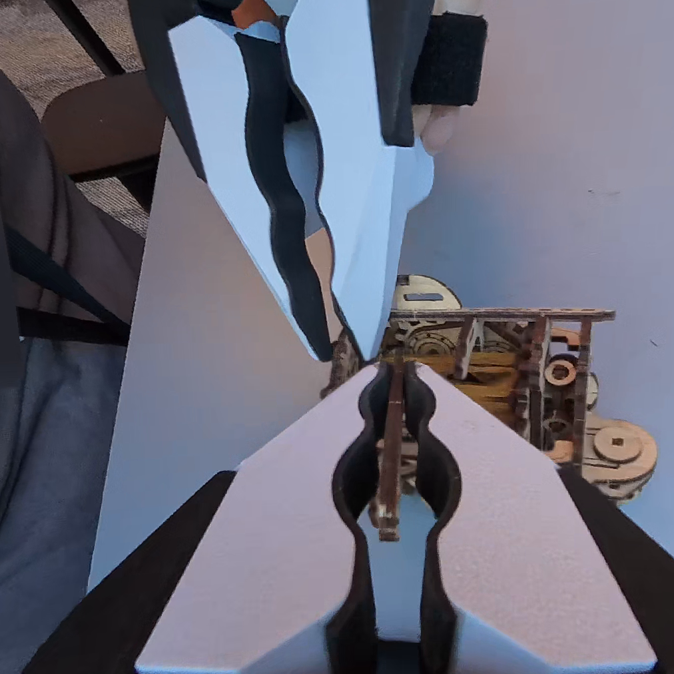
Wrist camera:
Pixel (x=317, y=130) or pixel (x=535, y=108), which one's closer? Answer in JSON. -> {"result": "pixel (x=317, y=130)"}
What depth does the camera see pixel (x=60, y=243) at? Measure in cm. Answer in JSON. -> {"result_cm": 33.5}
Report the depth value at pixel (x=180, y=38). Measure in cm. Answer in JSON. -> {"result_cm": 17.4}
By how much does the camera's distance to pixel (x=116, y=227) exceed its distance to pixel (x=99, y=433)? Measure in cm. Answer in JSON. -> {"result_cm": 11.5}
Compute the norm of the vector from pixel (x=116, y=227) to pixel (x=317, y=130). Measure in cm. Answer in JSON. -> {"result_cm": 29.7}
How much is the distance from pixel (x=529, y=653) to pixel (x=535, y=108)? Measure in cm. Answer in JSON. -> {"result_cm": 27.4}
